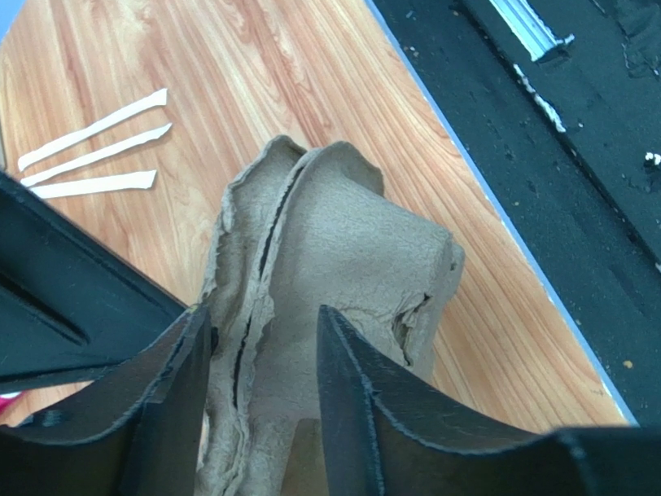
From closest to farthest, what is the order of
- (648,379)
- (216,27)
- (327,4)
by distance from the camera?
1. (648,379)
2. (327,4)
3. (216,27)

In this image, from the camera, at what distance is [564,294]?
24.0 centimetres

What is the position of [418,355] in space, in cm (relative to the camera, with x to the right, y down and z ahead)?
(2.7, 3.4, 16.9)

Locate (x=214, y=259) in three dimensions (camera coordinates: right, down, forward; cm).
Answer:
(-3.5, 0.3, 15.7)

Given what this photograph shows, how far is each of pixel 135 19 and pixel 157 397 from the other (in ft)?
1.431

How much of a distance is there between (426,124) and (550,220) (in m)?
0.078

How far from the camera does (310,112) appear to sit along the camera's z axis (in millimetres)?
321

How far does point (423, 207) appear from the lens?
0.904 feet

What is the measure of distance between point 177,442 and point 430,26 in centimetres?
25.9

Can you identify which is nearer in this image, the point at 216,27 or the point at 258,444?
the point at 258,444

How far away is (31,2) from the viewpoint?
1.800 feet

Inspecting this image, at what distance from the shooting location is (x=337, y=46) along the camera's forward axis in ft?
1.031

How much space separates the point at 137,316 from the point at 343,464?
7.3 cm

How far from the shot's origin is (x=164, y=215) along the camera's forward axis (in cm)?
38.8

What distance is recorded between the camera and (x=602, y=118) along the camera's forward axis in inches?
9.18

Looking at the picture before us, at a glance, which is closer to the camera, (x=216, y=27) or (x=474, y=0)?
(x=474, y=0)

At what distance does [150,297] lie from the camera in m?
0.143

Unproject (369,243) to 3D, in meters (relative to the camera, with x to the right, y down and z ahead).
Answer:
(0.011, -0.001, 0.160)

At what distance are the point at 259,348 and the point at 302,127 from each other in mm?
196

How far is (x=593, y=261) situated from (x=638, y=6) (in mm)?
103

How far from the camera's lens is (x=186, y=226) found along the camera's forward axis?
37.3 centimetres

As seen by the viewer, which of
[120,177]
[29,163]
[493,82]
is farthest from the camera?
[29,163]

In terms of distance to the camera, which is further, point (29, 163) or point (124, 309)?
point (29, 163)
